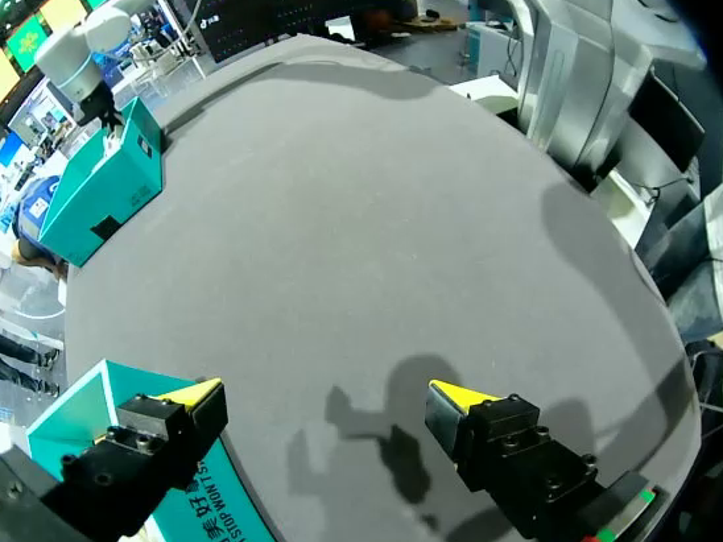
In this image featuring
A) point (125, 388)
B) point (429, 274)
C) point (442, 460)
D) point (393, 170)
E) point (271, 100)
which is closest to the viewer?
point (125, 388)

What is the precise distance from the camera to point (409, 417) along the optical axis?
0.240 metres

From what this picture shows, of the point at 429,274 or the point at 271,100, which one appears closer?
the point at 429,274

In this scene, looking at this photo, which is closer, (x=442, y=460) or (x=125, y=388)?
(x=125, y=388)

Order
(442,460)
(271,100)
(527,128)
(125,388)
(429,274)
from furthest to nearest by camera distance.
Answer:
(527,128) > (271,100) > (429,274) > (442,460) > (125,388)

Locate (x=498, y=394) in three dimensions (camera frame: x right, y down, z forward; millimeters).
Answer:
(140, 121, 236)

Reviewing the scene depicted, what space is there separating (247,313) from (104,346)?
0.304 meters

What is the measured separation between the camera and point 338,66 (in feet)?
1.853

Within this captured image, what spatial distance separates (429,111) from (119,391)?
22.75 inches

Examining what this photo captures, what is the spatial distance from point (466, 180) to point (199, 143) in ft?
1.761

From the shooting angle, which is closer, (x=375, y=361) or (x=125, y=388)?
(x=125, y=388)

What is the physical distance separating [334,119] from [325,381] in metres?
0.428

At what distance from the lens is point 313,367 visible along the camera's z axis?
272 millimetres

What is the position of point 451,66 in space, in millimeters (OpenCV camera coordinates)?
(855, -1840, 1921)

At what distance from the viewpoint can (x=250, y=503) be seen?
200 millimetres

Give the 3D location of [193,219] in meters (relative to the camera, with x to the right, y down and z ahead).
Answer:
(-0.269, -0.087, 0.388)

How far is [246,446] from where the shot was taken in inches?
9.37

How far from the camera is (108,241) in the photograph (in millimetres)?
410

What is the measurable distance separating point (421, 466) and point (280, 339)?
200mm

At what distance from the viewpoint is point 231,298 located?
317 millimetres

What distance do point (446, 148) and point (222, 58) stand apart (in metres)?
2.389

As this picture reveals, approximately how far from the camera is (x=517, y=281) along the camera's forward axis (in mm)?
286

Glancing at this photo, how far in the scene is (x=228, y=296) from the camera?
31.9 centimetres
